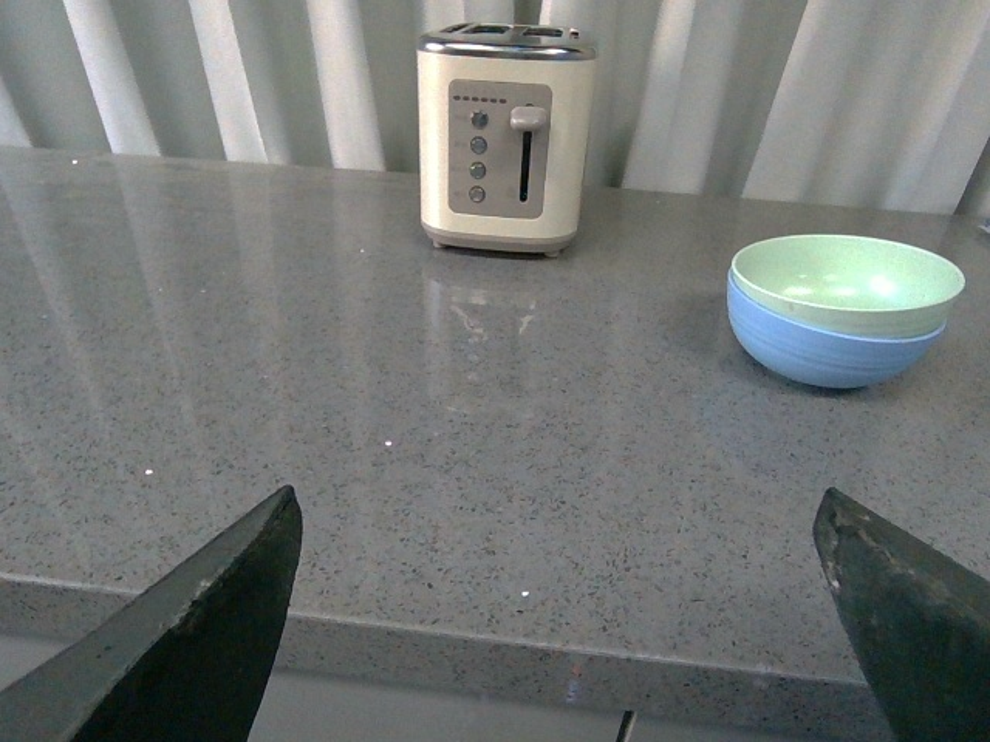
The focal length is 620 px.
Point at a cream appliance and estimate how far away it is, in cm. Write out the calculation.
Location: (503, 88)
Opposite edges: (419, 133), (586, 142)
Size in the image = √((586 − 419)² + (142 − 133)²) = 167 px
True size ≈ 14.2 cm
Distance = focal length × true size ÷ size in the image = 620 × 14.2 ÷ 167 = 52.7 cm
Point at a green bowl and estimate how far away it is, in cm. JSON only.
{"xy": [863, 286], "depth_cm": 43.9}
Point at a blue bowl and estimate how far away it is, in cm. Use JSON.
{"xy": [806, 354], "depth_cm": 37.1}
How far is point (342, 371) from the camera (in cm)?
40.4
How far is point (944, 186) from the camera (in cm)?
74.6
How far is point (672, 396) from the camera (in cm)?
39.3
